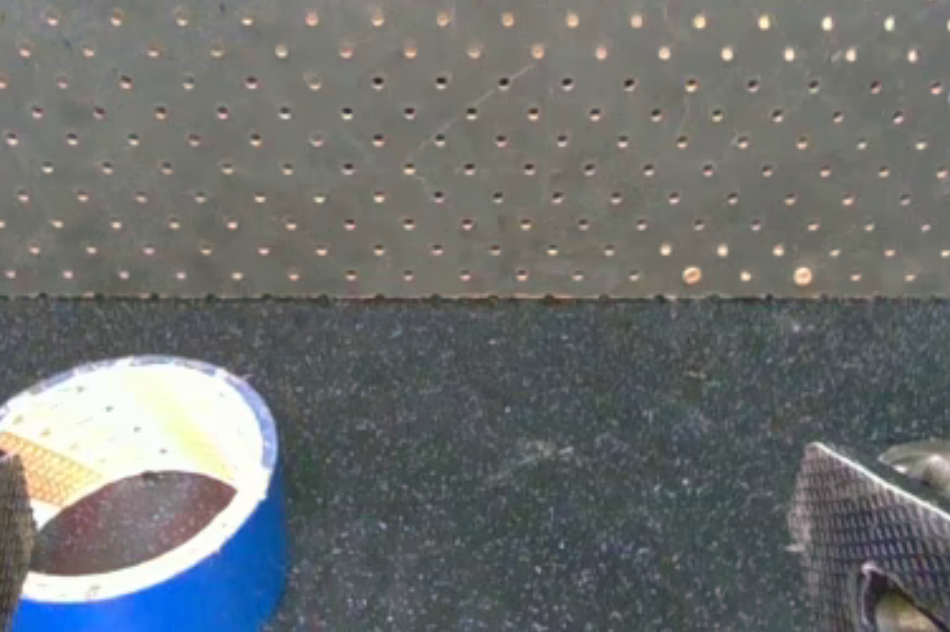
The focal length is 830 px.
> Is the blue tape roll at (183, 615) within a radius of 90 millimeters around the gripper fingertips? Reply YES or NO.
NO
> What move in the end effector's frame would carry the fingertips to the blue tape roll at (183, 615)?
61 millimeters left, 122 millimeters down and 65 millimeters forward
